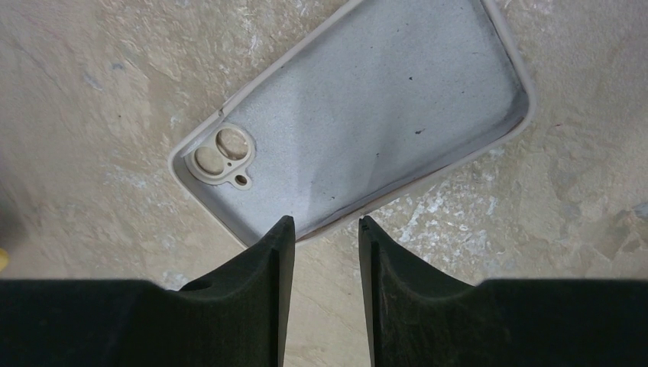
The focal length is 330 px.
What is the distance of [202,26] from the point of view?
0.447ft

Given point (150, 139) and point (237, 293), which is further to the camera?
point (150, 139)

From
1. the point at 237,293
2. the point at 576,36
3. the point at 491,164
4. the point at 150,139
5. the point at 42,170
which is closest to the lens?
the point at 237,293

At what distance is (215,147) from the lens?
16.4 centimetres

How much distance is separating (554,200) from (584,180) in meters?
0.01

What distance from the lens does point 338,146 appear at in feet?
0.50

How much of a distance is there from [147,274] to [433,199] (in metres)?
0.19

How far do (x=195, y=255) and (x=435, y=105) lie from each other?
6.40 inches

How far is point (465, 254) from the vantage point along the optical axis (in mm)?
172

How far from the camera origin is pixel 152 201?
0.618 feet

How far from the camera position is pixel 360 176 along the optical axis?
6.27 inches

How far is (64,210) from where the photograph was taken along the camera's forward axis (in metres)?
0.20

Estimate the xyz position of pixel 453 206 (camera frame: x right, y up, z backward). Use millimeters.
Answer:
(59, -8, -159)

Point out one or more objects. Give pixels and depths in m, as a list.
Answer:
- grey-beige phone case (359, 115): 0.145 m

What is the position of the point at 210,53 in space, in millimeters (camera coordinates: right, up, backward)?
(-51, 58, -141)

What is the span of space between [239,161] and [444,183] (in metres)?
0.10

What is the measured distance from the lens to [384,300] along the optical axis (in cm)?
7.9

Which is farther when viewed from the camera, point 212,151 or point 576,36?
point 212,151
